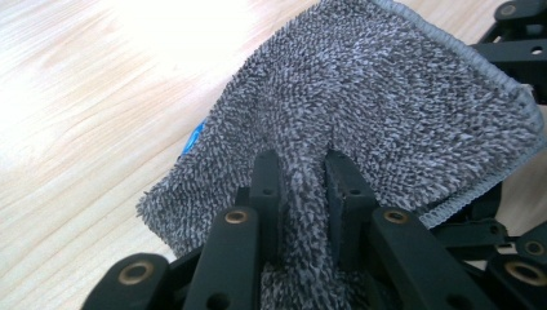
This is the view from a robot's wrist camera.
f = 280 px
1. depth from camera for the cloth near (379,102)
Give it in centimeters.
10.0 centimeters
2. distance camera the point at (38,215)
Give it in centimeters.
15.7 centimeters
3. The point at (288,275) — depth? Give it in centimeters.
7.7 centimeters
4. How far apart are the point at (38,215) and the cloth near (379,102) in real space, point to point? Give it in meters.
0.188 meters
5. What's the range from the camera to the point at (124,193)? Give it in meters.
0.160 meters
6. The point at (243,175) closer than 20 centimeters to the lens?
Yes
